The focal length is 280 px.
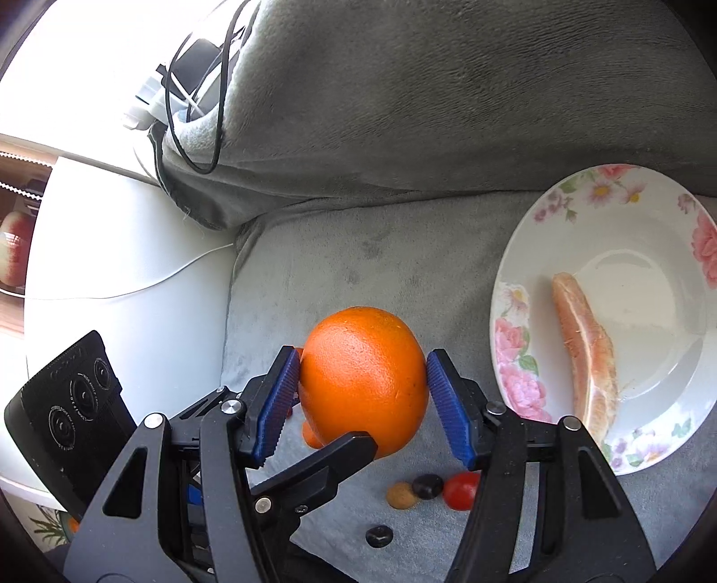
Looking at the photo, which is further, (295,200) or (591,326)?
(295,200)

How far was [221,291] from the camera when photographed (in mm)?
440

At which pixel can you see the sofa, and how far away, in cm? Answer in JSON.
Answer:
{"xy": [359, 260], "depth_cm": 26.4}

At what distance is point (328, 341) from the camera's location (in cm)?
11.3

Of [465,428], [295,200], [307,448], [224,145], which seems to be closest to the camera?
[465,428]

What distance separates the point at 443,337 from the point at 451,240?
0.244ft

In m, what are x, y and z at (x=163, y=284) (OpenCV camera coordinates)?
(-0.317, 0.003, 0.361)

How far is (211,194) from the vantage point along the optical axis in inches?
12.48

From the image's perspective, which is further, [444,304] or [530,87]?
[444,304]

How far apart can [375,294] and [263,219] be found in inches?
9.51

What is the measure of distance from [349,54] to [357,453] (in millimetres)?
155

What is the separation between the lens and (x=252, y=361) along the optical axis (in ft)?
1.184

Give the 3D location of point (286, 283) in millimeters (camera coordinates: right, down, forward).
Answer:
(-92, 0, 335)

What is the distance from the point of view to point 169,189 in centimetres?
28.2

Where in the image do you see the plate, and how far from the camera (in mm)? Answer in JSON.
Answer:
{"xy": [511, 287], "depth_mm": 145}

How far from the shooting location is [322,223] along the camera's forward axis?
0.311 m

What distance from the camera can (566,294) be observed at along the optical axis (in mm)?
117

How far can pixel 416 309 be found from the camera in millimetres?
214

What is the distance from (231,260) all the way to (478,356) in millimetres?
419
